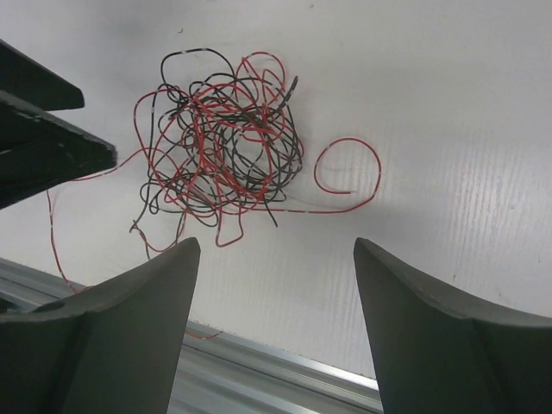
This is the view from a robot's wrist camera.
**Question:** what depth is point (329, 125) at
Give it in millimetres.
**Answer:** It's about 245 millimetres away.

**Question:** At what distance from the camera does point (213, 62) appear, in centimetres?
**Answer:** Its depth is about 27.8 centimetres.

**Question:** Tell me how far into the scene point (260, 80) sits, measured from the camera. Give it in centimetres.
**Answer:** About 26.3 centimetres from the camera.

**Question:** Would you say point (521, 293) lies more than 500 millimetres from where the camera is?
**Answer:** No.

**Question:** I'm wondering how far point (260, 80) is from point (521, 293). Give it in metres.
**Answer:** Estimated: 0.231 metres.

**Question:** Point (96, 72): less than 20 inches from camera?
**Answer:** Yes.

